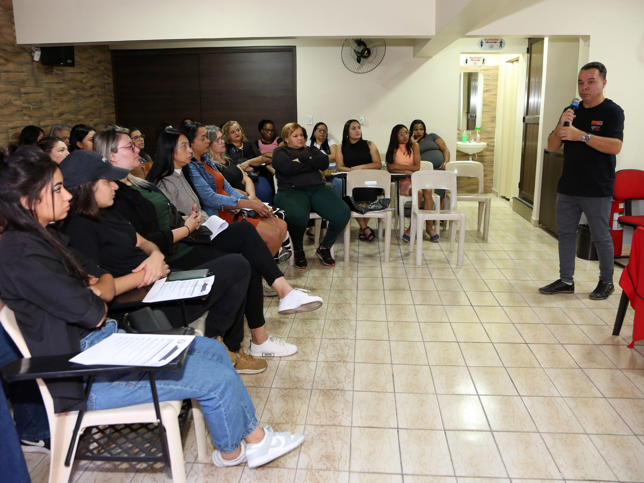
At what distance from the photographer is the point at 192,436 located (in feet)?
6.79

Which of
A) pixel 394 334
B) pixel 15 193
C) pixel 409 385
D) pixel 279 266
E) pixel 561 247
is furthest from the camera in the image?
pixel 279 266

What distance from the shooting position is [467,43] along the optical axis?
6404 mm

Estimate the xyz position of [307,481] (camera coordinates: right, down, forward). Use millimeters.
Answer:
(-49, 832, 1791)

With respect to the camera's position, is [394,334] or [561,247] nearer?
[394,334]

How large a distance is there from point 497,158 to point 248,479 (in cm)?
687

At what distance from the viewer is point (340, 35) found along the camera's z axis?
4.78 metres

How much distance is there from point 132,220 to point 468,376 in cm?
172

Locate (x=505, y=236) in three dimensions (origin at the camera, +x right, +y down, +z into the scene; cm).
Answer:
(185, -5, 519)

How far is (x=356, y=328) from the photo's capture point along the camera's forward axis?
3062 millimetres

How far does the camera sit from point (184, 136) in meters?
2.98

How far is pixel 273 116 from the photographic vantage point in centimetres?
678

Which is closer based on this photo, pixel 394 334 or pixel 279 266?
pixel 394 334

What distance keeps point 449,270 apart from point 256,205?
65.6 inches

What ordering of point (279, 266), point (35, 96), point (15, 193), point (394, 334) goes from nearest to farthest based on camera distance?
point (15, 193) < point (394, 334) < point (279, 266) < point (35, 96)

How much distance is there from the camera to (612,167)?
127 inches

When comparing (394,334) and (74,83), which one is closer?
(394,334)

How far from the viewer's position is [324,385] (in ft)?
7.91

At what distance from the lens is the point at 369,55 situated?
6303mm

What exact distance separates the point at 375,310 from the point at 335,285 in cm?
57

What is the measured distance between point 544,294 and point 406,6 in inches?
113

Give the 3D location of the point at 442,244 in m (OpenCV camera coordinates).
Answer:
(1.17, 0.02, 5.01)

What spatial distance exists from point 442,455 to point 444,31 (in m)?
3.82
